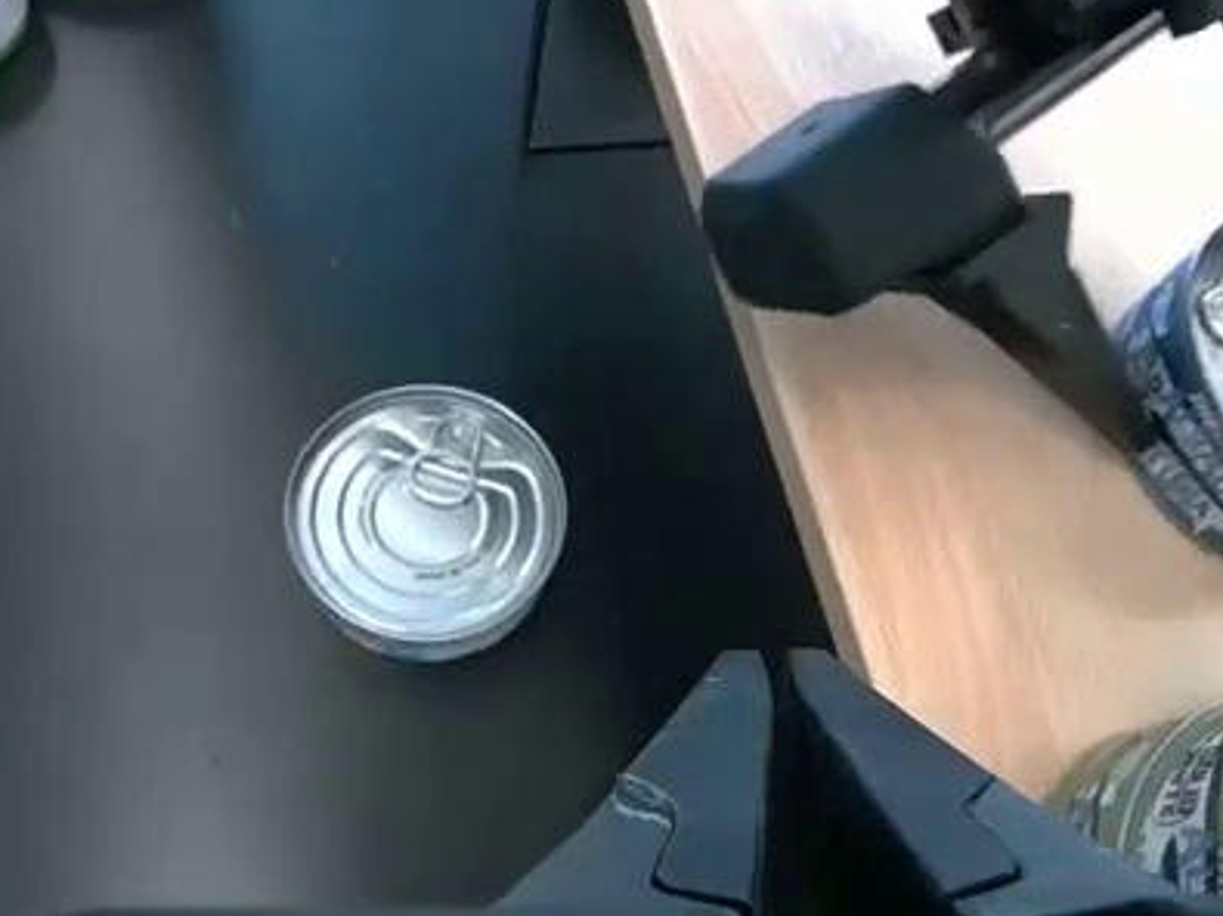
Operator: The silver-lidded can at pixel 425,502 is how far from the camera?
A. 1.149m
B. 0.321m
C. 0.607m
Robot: B. 0.321m
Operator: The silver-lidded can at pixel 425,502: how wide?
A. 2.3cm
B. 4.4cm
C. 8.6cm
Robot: C. 8.6cm
